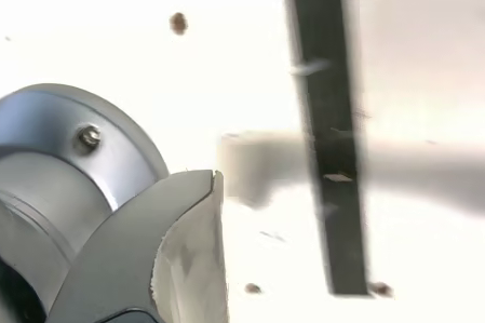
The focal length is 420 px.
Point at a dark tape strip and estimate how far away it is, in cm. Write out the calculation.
Location: (329, 128)
Edges: (305, 128), (354, 124)
Apparent size = √((354 - 305)² + (128 - 124)²) = 49 px
True size ≈ 1.9 cm
Depth = focal length × true size / apparent size = 420 × 1.9 / 49 = 16.3 cm
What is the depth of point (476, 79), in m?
0.143
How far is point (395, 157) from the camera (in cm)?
16.7
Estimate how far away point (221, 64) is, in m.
0.164
